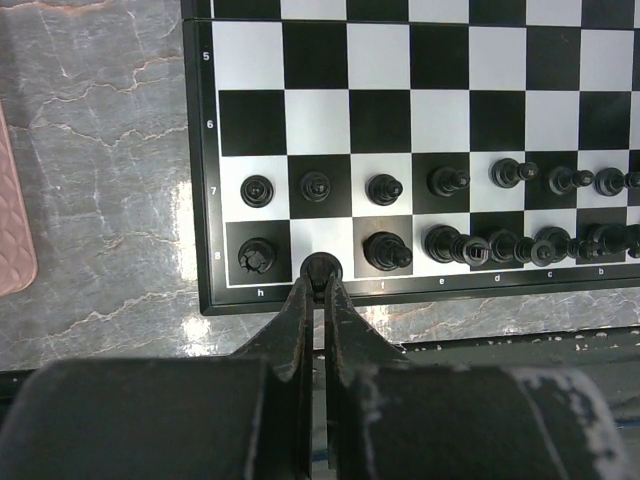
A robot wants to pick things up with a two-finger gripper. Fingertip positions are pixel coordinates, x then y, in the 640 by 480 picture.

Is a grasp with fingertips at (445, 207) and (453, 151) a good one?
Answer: No

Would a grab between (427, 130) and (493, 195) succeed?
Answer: No

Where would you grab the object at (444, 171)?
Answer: [[424, 163], [471, 196]]

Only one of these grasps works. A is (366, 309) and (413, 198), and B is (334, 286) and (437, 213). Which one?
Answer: A

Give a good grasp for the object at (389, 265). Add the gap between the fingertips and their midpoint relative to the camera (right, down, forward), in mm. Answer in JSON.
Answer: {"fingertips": [[361, 301], [412, 203]], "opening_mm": 55, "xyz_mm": [30, 6, 195]}

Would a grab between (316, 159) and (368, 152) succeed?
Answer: No

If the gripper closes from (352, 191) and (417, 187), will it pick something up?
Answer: Yes

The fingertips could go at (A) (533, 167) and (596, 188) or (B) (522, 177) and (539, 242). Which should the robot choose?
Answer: A

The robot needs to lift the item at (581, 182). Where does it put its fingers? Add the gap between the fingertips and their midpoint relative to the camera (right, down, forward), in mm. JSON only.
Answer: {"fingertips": [[560, 219], [564, 142]], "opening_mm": 40, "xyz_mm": [125, -32, 205]}

